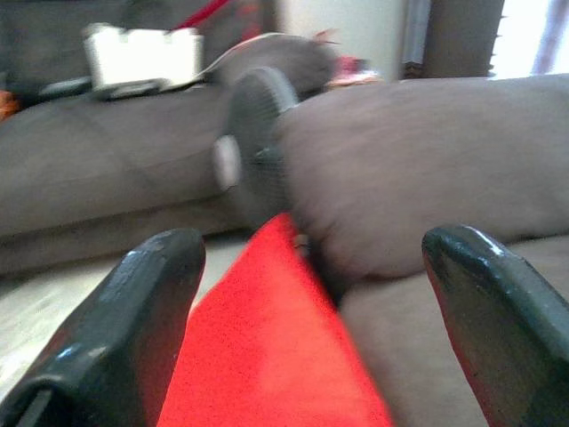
How far back from the lens is the spot at (x=442, y=113) in centimeters? Reply in plain English.

The depth is 40.7 centimetres.

i need the depth for the pillow at (x=266, y=347)
Measure in centimeters. Reply in plain English.

Roughly 33.9 centimetres.

Given the spot at (x=101, y=108) and the spot at (x=518, y=121), return the one farther from the camera. Reply in plain English.

The spot at (x=101, y=108), by depth.

What is the distance between the camera and the spot at (x=141, y=197) in centimeters? Reply in plain English.

88.8 centimetres from the camera.

Report the point-to-point distance between the pillow at (x=266, y=347) and the spot at (x=132, y=206). Measure in centimeters. Reply in plain English.

Close to 67.9 centimetres.

Compute the depth of the spot at (x=132, y=206) in camera coordinates. Measure in centimeters. Reply in plain English.

The spot at (x=132, y=206) sits about 89.8 centimetres away.

What's the range from the camera to the spot at (x=49, y=244) in centimeters? Reply in plain English.

I'd estimate 91.5 centimetres.

